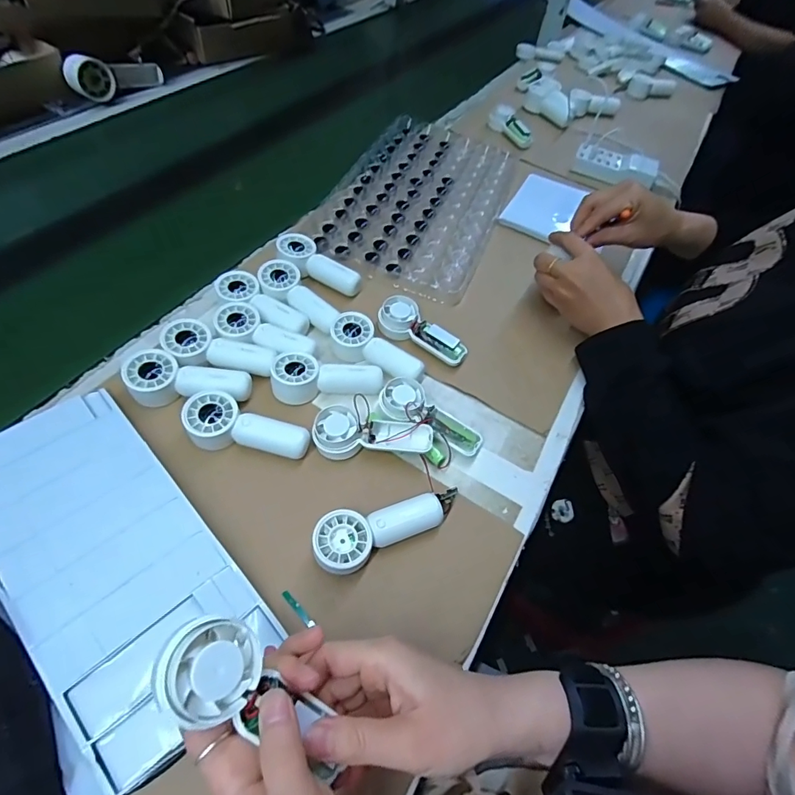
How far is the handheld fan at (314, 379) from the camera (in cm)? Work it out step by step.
Endpoints: (269, 378), (383, 378)
True size ~ 11.7 cm
Size in pixels = 383 - 269 = 114 px
Focal length ~ 450 px
Depth = focal length * true size / size in pixels = 450 * 11.7 / 114 = 46.2 cm
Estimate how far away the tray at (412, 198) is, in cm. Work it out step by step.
Endpoints: (316, 208), (473, 273)
True size ~ 25.4 cm
Size in pixels = sqrt((473 - 316)**2 + (273 - 208)**2) = 170 px
Depth = focal length * true size / size in pixels = 450 * 25.4 / 170 = 67.2 cm
